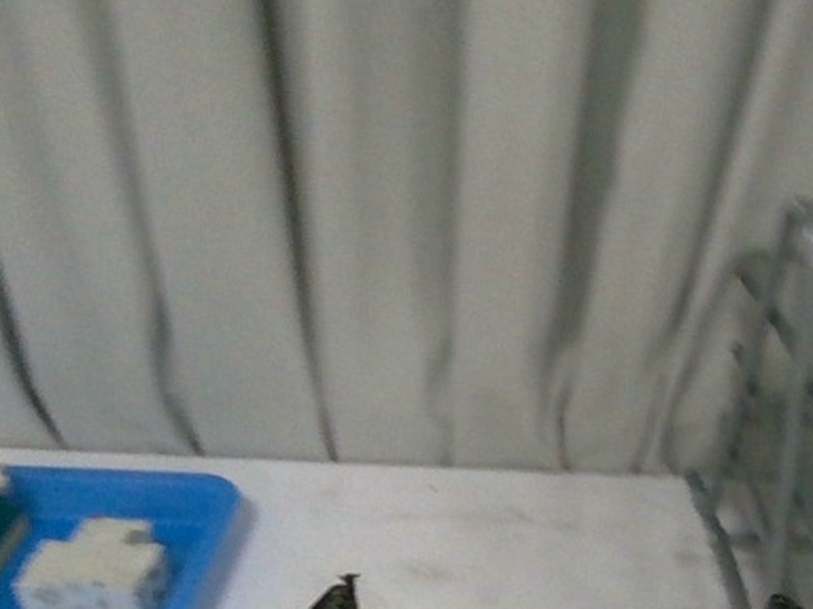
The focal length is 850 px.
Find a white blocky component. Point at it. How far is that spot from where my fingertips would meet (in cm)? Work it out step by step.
Where the fingertips would meet: at (545, 590), depth ≈ 10.2 cm
White blocky component: at (100, 578), depth ≈ 51.7 cm
Forward = object depth - fingertip depth = 51.7 - 10.2 = 41.5 cm
Right of the fingertips ≈ -23.5 cm
Down from the fingertips ≈ 8.1 cm
Straight-line distance = √(forward² + right² + down²) = √(41.5² + (-23.5)² + 8.1²) = 48.4 cm
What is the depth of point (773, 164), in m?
0.51
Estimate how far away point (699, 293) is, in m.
0.56
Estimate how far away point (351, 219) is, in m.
0.54
